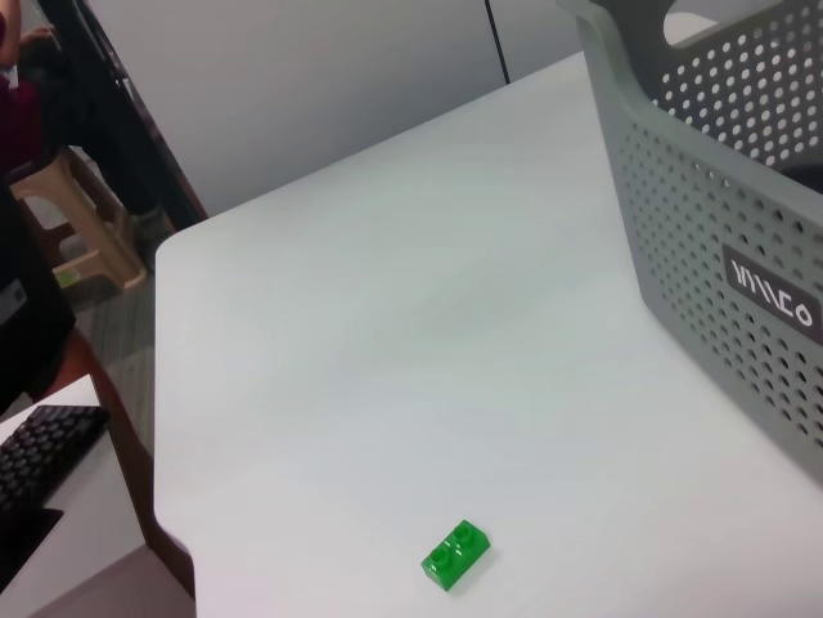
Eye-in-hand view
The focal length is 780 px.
Side to side, the width of the block is about 2 centimeters.
The depth of the block is 38 centimeters.
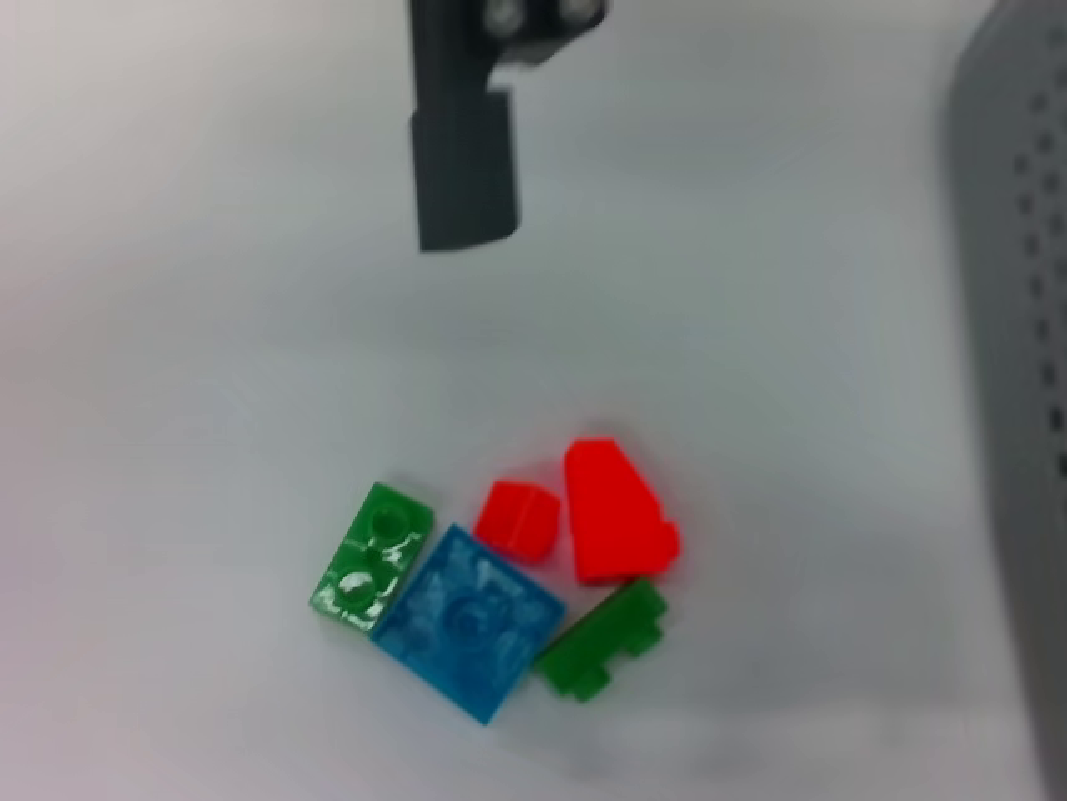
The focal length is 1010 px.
Side to side, the width of the blocks is about 3 centimeters.
The depth of the blocks is 23 centimeters.
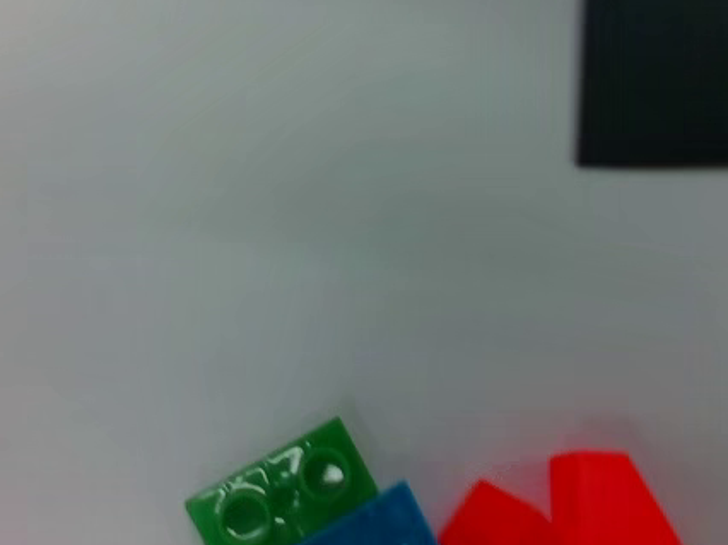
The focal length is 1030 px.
The depth of the green block is 19 centimeters.
